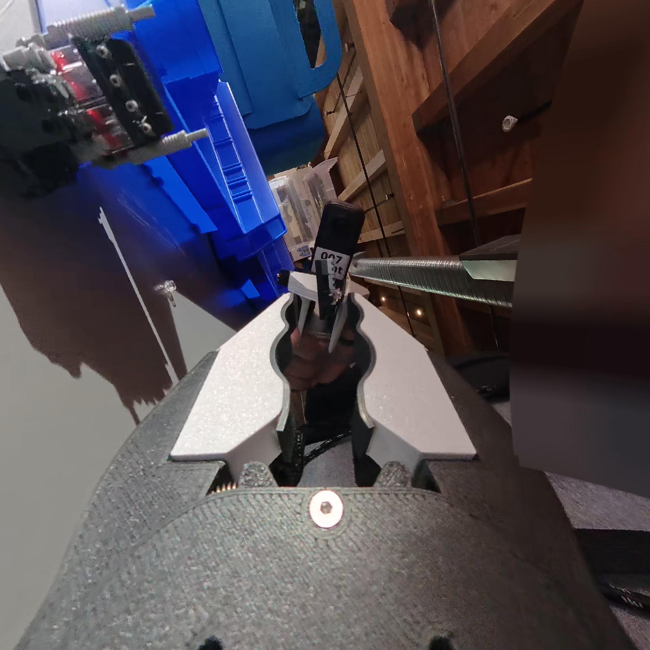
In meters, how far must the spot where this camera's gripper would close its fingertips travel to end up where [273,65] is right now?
0.57

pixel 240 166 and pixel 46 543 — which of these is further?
pixel 240 166

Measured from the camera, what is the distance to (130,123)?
112 millimetres

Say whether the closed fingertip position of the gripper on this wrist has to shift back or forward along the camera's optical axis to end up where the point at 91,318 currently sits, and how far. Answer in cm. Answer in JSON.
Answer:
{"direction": "back", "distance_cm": 4.0}

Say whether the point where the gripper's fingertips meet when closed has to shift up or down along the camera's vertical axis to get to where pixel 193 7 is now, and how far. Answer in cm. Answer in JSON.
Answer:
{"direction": "up", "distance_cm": 38.8}

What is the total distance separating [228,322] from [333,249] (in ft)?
0.48

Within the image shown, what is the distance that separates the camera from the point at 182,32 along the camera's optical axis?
1.189 feet

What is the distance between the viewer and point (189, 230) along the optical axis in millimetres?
298

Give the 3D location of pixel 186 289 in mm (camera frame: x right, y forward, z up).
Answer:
(-114, 225, 29)

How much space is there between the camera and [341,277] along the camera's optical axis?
1.050 ft

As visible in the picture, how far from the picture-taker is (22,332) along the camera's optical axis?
0.08 meters

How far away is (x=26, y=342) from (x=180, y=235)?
210mm

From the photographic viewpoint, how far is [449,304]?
4077 mm

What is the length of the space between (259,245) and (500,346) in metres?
3.92

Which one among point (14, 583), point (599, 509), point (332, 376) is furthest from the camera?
point (332, 376)

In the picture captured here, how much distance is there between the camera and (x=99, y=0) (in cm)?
21.0

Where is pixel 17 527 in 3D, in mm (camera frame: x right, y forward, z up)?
(-73, 65, -48)

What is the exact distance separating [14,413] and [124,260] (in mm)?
103

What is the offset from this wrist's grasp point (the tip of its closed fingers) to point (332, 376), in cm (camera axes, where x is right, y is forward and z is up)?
(0.7, 13.2, -7.0)

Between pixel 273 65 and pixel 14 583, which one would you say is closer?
pixel 14 583

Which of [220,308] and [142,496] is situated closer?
[142,496]

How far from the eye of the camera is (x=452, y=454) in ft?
0.21

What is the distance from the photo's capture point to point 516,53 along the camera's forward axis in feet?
7.47

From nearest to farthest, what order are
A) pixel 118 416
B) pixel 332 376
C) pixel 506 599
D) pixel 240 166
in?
pixel 506 599 < pixel 118 416 < pixel 332 376 < pixel 240 166

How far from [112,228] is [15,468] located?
0.13 metres

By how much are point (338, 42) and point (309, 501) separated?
0.69 m

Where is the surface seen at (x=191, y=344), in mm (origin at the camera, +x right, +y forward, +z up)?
(-95, 194, -14)
